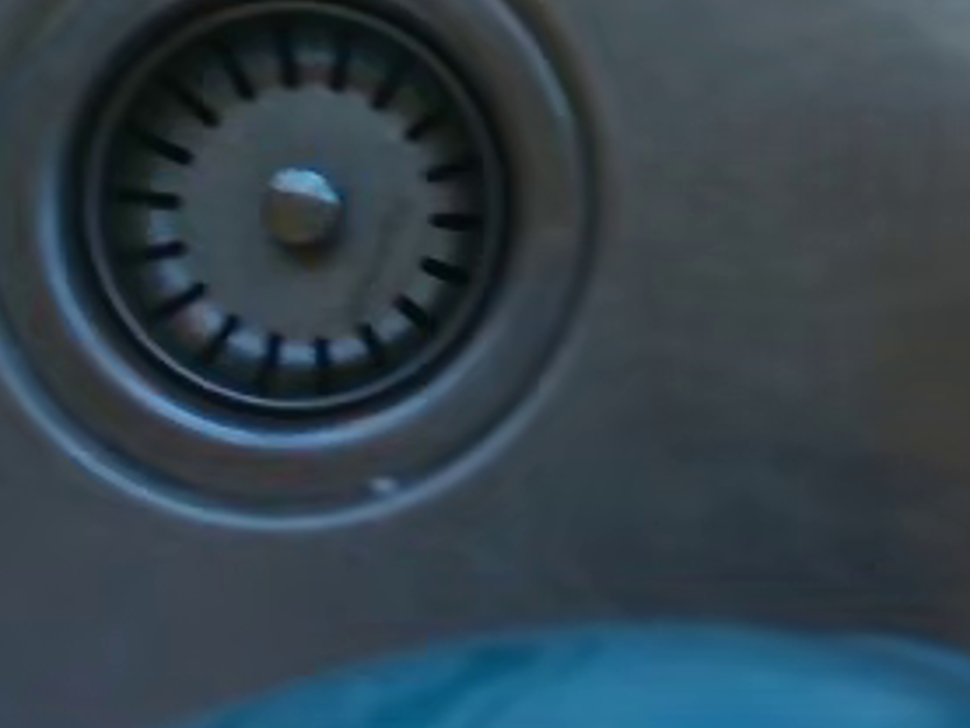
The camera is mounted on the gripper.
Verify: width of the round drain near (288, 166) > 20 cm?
No.

